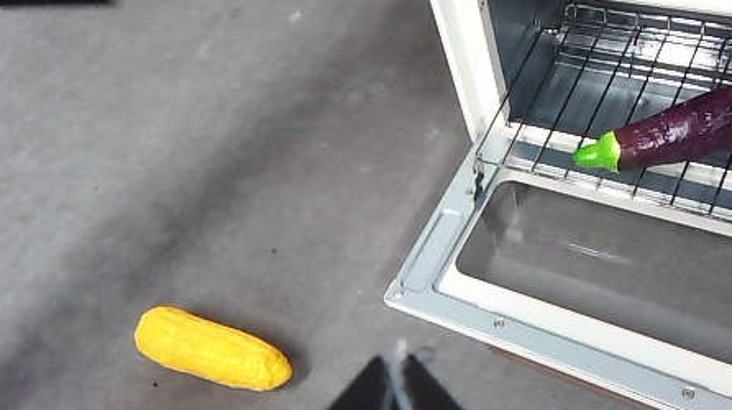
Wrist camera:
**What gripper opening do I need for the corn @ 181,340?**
4.0 cm

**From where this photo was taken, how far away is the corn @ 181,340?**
54.7 cm

